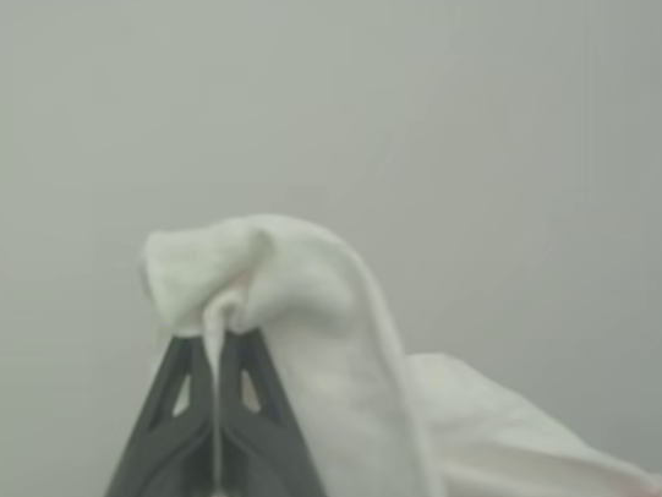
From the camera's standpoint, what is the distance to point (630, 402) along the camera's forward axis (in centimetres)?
63.1

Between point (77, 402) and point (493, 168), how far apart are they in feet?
1.313

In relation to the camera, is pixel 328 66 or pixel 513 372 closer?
pixel 328 66

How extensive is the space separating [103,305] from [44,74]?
178mm

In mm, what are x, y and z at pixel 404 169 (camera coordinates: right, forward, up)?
(58, 511, 64)

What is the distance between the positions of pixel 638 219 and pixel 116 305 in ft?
1.553

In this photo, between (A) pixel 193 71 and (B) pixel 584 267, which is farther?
(B) pixel 584 267

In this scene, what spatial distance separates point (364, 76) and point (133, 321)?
0.871 ft

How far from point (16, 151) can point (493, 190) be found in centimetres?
38.7

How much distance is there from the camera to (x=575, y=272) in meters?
0.580

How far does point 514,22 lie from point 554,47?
1.70 inches

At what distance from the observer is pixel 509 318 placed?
0.568m

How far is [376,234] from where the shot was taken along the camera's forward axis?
0.513 metres

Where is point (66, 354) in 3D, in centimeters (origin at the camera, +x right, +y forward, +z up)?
(-21.2, 45.2, -8.5)

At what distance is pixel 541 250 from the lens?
56.4 centimetres

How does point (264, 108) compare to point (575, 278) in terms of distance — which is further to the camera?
point (575, 278)

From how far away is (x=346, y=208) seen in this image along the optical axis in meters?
0.502

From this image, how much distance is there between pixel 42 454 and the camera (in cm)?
46.1

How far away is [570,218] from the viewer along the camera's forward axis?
0.567 meters

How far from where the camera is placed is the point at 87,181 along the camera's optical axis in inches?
17.14

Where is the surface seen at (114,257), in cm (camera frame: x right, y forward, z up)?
(-17.0, 45.1, -0.7)
